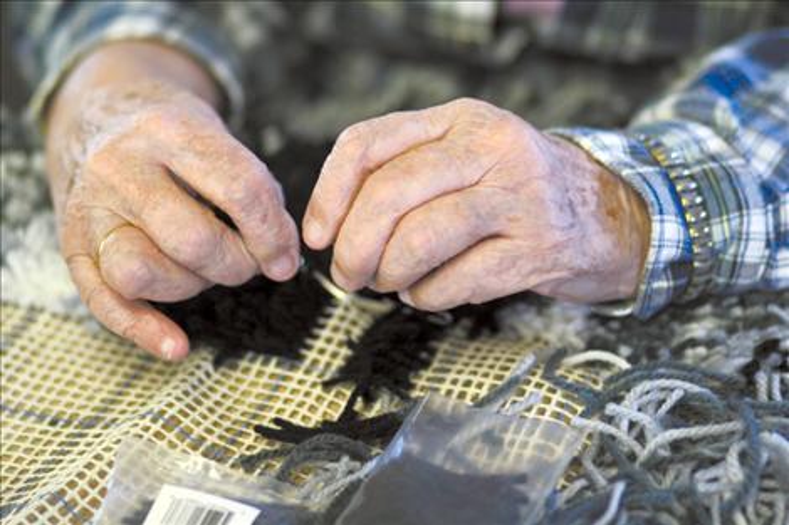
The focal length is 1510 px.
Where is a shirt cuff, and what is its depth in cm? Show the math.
Pixel: (662, 217)
Endpoints: (616, 131), (672, 301)
Size in the image = √((672 − 616)² + (301 − 131)²) = 179 px
True size ≈ 6.8 cm
Depth = focal length × true size ÷ size in the image = 1510 × 6.8 ÷ 179 = 57.4 cm
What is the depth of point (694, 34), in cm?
78.9
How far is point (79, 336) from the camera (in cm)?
62.0
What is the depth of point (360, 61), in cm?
84.2
